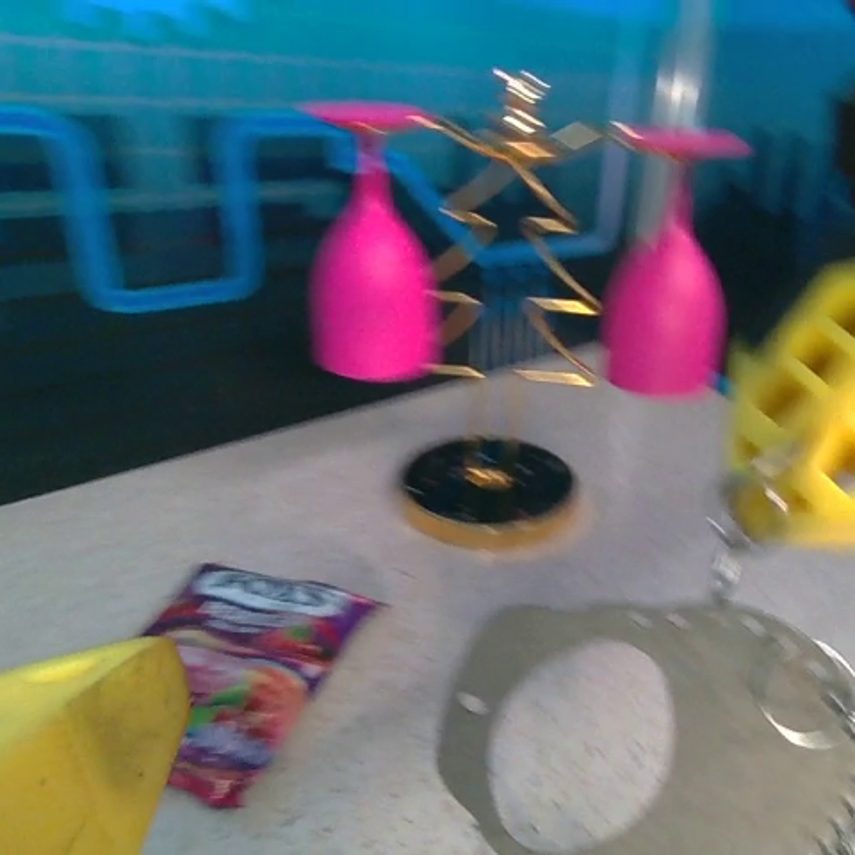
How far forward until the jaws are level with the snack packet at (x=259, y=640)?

About 233 mm.

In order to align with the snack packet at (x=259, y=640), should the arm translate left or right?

Left.

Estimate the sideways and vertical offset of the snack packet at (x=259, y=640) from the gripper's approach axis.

160 mm to the left, then 223 mm down.

